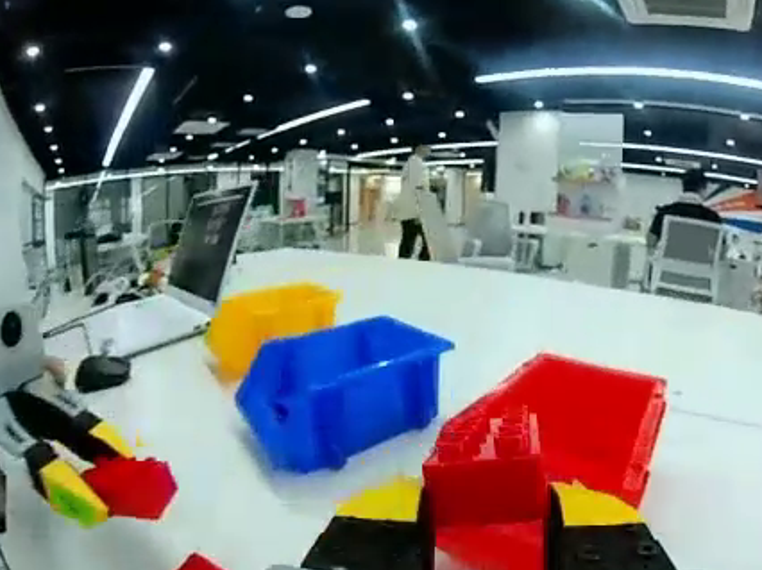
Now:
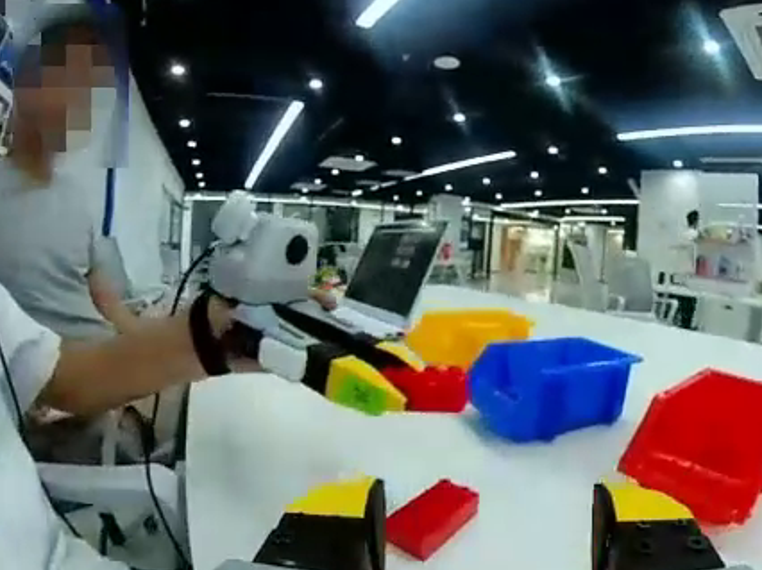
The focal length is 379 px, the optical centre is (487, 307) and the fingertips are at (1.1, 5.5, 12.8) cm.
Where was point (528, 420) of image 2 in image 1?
[307, 446]
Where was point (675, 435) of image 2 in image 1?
[494, 450]
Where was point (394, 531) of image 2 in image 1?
out of view
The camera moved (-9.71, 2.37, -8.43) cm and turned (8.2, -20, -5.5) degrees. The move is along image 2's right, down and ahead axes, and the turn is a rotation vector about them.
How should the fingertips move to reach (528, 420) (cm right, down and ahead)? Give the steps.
Match in image 1: (307, 446)
Lens distortion: too large to triangulate
Depth by eye: about 33.9 cm
Right of the camera: about 3.8 cm
Down from the camera: about 10.6 cm
Offset = (right, down, depth) - fingertips = (3.8, 10.6, 33.9) - (1.1, 5.5, 12.8) = (2.7, 5.1, 21.1) cm
Between the fingers? no
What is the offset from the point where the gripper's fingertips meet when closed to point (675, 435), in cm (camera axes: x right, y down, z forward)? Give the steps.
Match in image 1: (494, 450)
Lens distortion: too large to triangulate
Depth by eye: about 30.6 cm
Right of the camera: about 17.5 cm
Down from the camera: about 11.9 cm
Offset = (right, down, depth) - fingertips = (17.5, 11.9, 30.6) - (1.1, 5.5, 12.8) = (16.4, 6.4, 17.8) cm
Between the fingers? no
